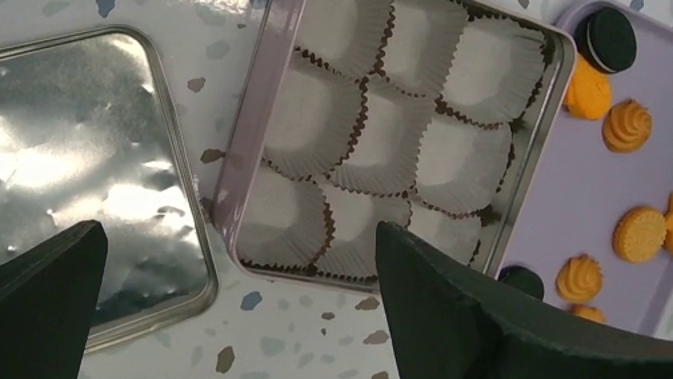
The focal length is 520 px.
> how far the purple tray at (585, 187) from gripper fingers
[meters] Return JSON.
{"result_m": 0.369}
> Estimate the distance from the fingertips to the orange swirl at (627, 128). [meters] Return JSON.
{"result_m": 0.379}
